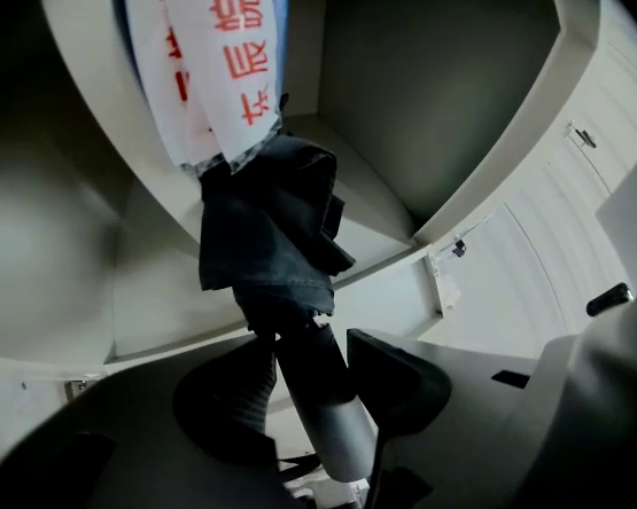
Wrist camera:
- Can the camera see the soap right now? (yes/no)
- no
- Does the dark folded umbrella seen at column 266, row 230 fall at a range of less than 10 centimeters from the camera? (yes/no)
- yes
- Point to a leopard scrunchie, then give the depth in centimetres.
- not in the image
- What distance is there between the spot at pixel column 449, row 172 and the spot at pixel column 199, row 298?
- approximately 28.9 centimeters
